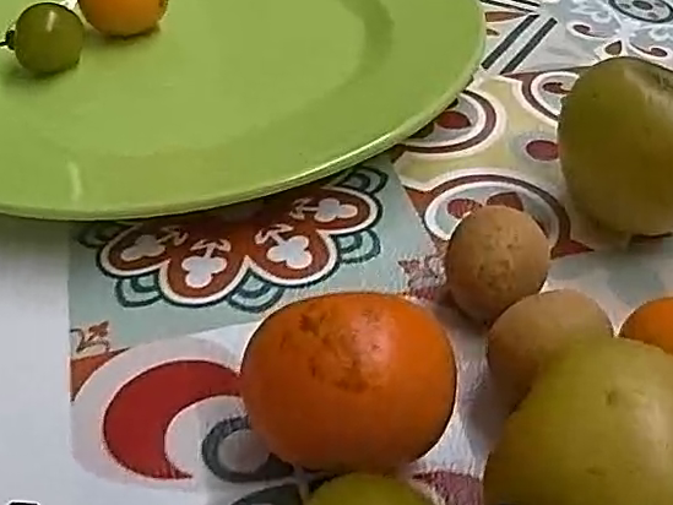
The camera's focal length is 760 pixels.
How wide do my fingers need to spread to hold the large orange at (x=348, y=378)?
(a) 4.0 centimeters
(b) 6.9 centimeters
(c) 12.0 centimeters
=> (a) 4.0 centimeters
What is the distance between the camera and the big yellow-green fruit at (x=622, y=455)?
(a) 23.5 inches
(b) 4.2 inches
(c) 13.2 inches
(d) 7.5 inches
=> (b) 4.2 inches
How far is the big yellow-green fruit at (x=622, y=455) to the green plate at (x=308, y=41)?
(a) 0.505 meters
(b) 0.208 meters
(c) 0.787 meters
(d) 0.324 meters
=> (b) 0.208 meters
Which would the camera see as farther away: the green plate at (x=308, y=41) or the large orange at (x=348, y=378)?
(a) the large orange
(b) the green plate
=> (b) the green plate
